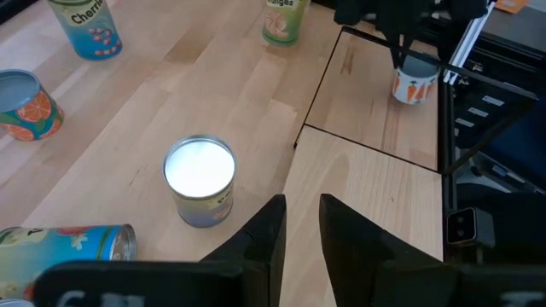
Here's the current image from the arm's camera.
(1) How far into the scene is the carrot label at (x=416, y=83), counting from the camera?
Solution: ~43.5 centimeters
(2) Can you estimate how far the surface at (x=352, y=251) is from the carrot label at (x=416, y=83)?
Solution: ~44.1 centimeters
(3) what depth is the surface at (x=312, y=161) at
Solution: ~34.5 centimeters
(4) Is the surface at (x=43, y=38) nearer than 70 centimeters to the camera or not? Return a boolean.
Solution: true
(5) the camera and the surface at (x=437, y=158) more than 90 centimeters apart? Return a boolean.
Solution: false
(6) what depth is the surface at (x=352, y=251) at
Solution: ~7.0 centimeters
